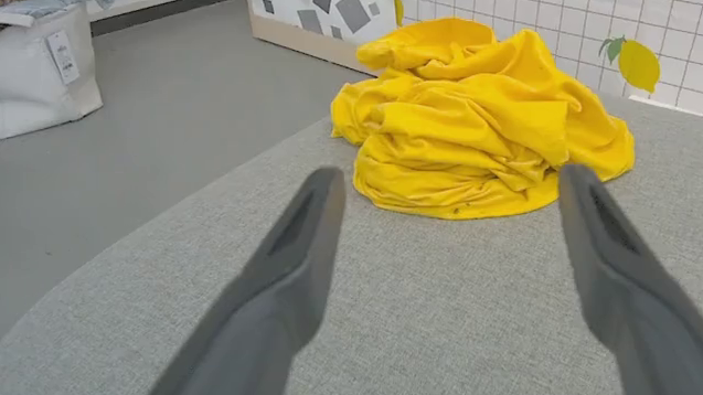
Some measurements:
Tell me how wide the garment is.
Answer: 0.158 m
Camera distance of the garment?
Answer: 0.339 m
